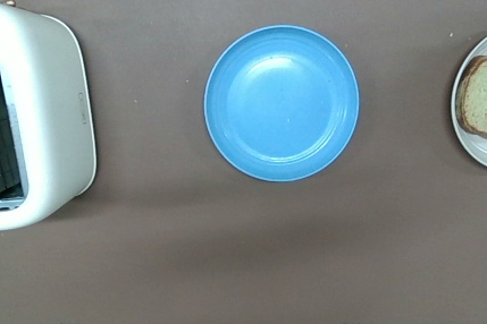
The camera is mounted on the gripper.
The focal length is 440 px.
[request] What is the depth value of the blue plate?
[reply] 23 inches
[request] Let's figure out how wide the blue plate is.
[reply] 8 inches
